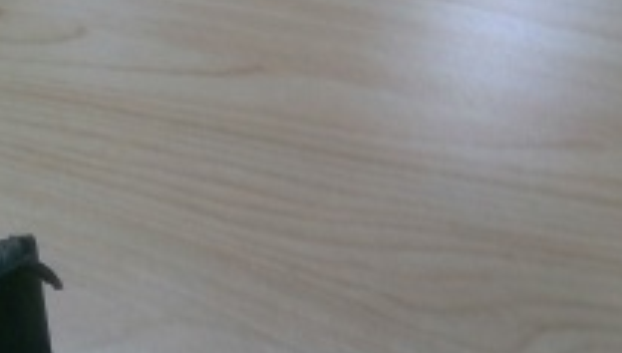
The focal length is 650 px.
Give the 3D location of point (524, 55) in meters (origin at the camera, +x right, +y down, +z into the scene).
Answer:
(0.076, -0.043, 0.233)

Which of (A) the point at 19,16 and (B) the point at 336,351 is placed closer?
(B) the point at 336,351

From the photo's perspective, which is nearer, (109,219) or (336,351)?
(336,351)

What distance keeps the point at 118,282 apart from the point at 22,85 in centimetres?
8.4

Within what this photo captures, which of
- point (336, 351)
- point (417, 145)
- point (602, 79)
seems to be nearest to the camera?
point (336, 351)

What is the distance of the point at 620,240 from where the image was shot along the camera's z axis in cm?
18.7

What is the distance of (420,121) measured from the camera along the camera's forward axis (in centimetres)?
21.2

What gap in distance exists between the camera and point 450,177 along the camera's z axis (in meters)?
0.198

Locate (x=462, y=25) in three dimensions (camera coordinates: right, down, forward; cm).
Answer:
(5.5, -5.5, 24.2)

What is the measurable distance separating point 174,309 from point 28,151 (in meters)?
0.073

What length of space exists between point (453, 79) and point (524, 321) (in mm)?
91

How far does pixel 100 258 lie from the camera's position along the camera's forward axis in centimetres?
17.7

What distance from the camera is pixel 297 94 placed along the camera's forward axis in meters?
0.218

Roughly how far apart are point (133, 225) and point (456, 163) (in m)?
0.099

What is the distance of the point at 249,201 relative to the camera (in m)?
0.191

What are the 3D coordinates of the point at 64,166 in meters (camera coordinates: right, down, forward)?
(-0.074, -0.003, 0.196)

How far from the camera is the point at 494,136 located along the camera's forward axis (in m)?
0.210

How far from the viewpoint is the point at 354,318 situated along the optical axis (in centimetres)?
16.9

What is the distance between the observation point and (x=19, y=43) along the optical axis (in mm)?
228

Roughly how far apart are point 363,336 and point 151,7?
146mm

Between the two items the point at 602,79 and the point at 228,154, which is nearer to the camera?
the point at 228,154

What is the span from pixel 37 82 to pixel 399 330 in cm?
14.2

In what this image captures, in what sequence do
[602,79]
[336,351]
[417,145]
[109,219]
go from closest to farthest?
1. [336,351]
2. [109,219]
3. [417,145]
4. [602,79]
